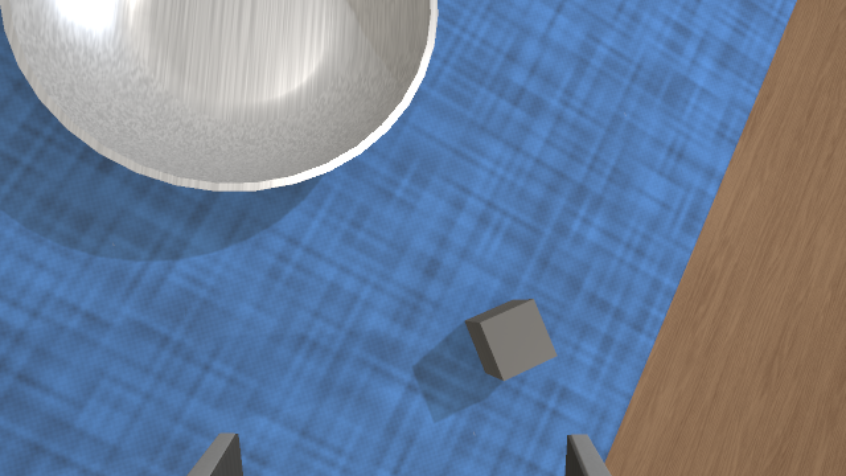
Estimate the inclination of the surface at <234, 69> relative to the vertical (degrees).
90 deg
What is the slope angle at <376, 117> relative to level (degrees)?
52 deg
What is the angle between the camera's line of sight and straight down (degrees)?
12 deg
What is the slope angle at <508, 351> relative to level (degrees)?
0 deg
